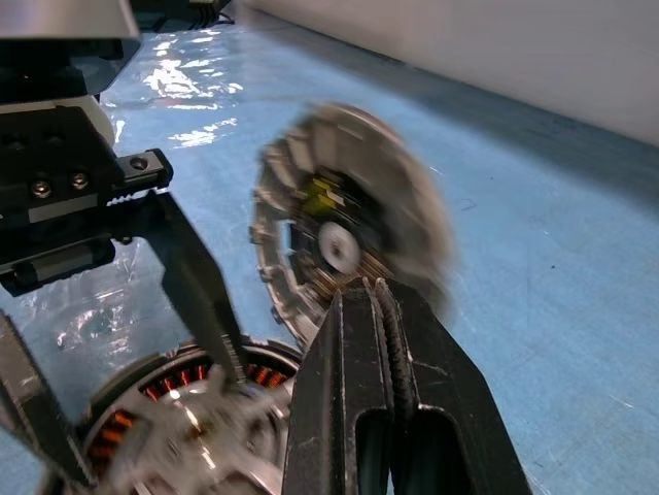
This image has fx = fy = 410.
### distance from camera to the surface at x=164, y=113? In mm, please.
~450 mm

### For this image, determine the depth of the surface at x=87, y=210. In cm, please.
~13.1 cm

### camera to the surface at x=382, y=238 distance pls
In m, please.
~0.113 m

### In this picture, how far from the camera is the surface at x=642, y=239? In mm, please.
~289 mm

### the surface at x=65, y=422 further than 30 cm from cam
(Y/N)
N

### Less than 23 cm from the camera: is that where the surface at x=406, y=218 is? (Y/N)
Y

